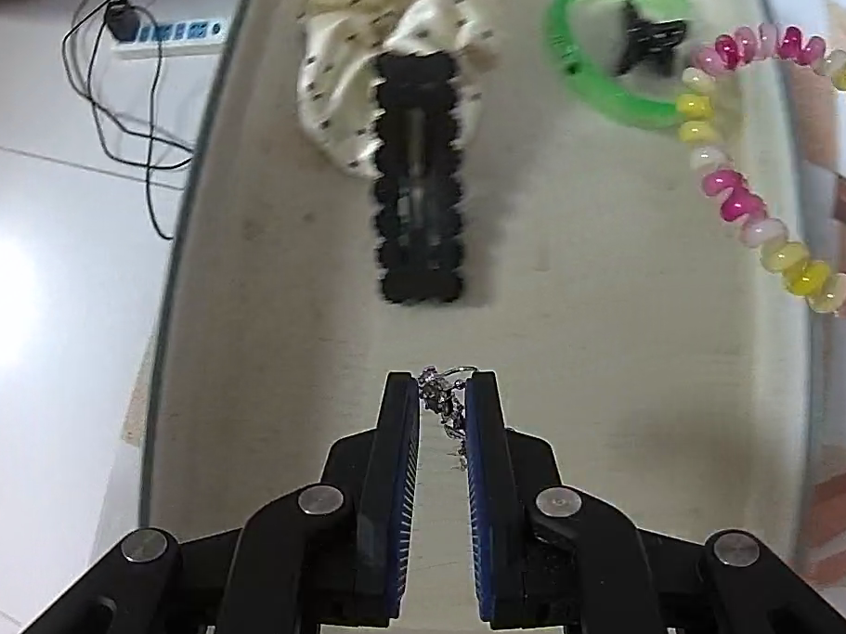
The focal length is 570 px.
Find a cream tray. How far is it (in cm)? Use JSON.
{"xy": [587, 352], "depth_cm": 18.9}
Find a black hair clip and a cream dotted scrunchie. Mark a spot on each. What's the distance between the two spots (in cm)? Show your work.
Black hair clip: pixel (424, 194), depth ~ 18.5 cm
Cream dotted scrunchie: pixel (392, 8), depth ~ 18.7 cm
Offset across the image ~ 6.6 cm
Depth offset = 18.7 - 18.5 = 0.2 cm
Total distance = sqrt(offset across the image**2 + depth offset**2) = sqrt(6.6**2 + 0.2**2) = 6.6 cm
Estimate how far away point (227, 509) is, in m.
0.161
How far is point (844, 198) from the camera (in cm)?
22.7
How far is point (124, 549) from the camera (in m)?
0.063
